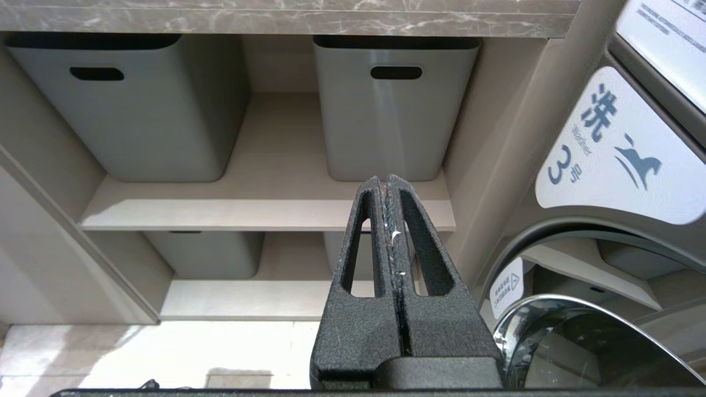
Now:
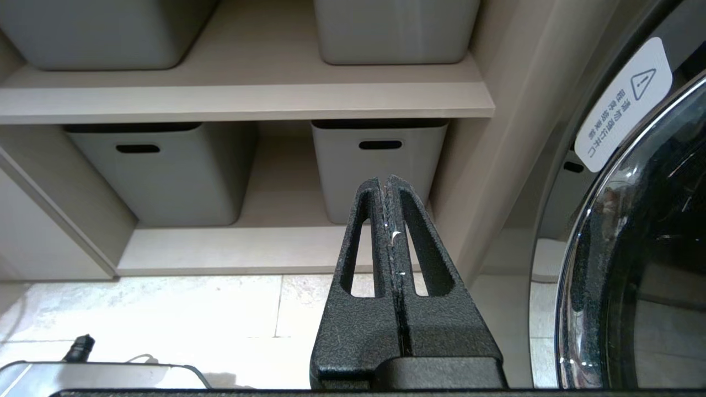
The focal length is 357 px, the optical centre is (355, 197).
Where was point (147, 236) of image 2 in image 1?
[183, 286]
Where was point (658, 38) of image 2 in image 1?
[523, 257]
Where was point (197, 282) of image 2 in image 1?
[224, 326]
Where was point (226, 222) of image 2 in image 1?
[247, 275]
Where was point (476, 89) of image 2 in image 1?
[444, 206]
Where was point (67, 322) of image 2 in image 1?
[121, 359]
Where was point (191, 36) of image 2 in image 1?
[230, 150]
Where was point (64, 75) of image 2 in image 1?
[138, 187]
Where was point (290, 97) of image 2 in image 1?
[307, 211]
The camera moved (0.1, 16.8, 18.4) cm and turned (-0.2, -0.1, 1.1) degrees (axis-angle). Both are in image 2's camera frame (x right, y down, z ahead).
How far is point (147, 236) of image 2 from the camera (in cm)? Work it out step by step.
Match in image 1: (183, 286)
Lens distortion: small
Without the rotation = (183, 286) rotated by (0.2, 0.1, -1.1) degrees = (186, 288)
Shift in y = 288 - 236 = 52 px
Pixels from centre = 288 - 197 = 91 px
Depth = (focal length * move down - pixels from centre * move ahead) / shift = (357 * 16.8 - 91 * 18.4) / 52 = (5997.6 - 1674.4) / 52 = 4323.2 / 52 = 83.1 cm
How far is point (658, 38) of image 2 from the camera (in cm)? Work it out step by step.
Match in image 1: (523, 257)
Lens distortion: small
Without the rotation = (523, 257) rotated by (0.2, 0.1, -1.1) degrees = (525, 253)
Shift in y = 253 - 38 = 215 px
Pixels from centre = 253 - 197 = 56 px
Depth = (focal length * move down - pixels from centre * move ahead) / shift = (357 * 16.8 - 56 * 18.4) / 215 = (5997.6 - 1030.4) / 215 = 4967.2 / 215 = 23.1 cm
